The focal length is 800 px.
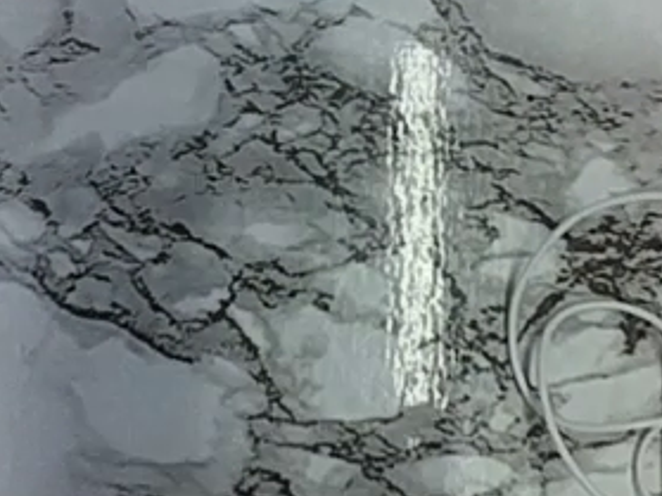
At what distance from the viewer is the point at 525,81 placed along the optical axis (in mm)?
175

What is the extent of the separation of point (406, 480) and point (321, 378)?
0.094 ft

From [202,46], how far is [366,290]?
64 millimetres

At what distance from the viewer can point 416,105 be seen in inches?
6.81

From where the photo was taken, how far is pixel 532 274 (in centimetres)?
17.2

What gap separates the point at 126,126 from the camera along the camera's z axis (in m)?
0.17

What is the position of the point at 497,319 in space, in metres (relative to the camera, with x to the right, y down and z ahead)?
(0.036, 0.016, 0.171)

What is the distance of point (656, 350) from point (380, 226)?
70 mm

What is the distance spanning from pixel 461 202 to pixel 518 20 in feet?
0.15

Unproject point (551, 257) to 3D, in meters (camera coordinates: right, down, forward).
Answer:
(0.049, 0.002, 0.173)

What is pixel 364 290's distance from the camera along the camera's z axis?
0.557 ft

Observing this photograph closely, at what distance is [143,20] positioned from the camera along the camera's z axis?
171 millimetres

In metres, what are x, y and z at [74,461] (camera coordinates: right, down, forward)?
(-0.056, 0.045, 0.164)

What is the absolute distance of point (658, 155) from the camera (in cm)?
17.6

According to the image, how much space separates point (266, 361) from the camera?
0.17 m

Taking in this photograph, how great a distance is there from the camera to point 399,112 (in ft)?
0.57

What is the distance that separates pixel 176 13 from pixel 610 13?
0.10m

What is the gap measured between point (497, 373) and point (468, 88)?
63mm
